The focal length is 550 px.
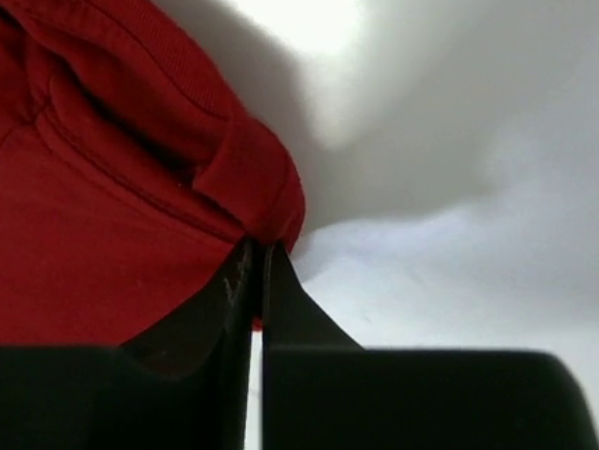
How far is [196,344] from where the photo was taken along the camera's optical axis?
81mm

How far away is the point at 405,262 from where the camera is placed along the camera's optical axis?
0.498ft

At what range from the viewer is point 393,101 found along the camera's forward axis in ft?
0.417

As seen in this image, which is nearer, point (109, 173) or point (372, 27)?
point (372, 27)

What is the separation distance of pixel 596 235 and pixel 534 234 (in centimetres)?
1.4

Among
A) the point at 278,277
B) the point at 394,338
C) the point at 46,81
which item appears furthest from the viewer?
the point at 394,338

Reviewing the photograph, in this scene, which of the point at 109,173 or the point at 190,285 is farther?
the point at 190,285

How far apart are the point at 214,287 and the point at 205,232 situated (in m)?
0.046

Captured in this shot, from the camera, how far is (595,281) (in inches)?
5.51

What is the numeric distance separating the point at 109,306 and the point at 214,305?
0.344 ft

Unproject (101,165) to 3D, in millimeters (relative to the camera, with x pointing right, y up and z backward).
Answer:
(-55, 16, -150)

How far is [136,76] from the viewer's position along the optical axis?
137 millimetres

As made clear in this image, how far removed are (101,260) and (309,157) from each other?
0.266ft

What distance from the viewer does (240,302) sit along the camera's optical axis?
10.4 cm

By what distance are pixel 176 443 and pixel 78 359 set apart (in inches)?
0.91

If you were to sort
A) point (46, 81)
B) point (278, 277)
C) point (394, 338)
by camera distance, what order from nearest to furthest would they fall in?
point (278, 277), point (46, 81), point (394, 338)

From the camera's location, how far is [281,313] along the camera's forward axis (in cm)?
9.6

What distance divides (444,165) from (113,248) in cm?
10.3

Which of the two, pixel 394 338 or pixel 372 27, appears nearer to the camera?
pixel 372 27

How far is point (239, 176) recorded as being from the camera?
0.139 m

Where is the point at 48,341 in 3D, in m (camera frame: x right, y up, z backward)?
(-0.098, -0.045, -0.213)

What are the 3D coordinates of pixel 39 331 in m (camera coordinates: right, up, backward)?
(-0.101, -0.041, -0.212)

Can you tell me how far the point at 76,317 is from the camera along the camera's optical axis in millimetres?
199
